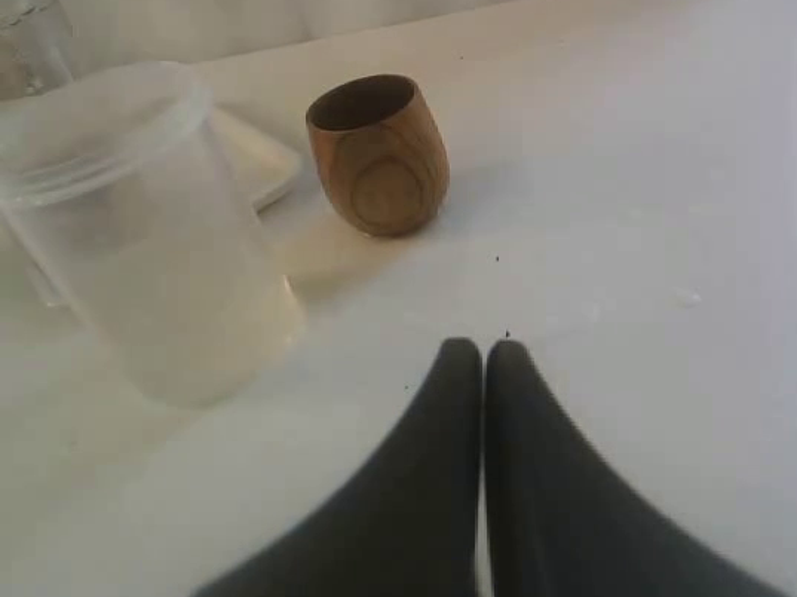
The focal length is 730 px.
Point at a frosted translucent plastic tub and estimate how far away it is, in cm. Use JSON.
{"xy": [141, 230], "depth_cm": 32.8}
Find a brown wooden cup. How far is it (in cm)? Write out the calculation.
Location: (376, 155)
Opposite edges: (354, 79), (406, 236)
Span in pixels = √((406 - 354)² + (236 - 79)²) = 165 px
Actual span ≈ 10.5 cm
Distance = focal length · actual span / span in pixels = 730 · 10.5 / 165 = 46.5 cm
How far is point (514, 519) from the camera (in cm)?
7.1
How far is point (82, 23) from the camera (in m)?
0.785
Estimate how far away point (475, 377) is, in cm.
10.6
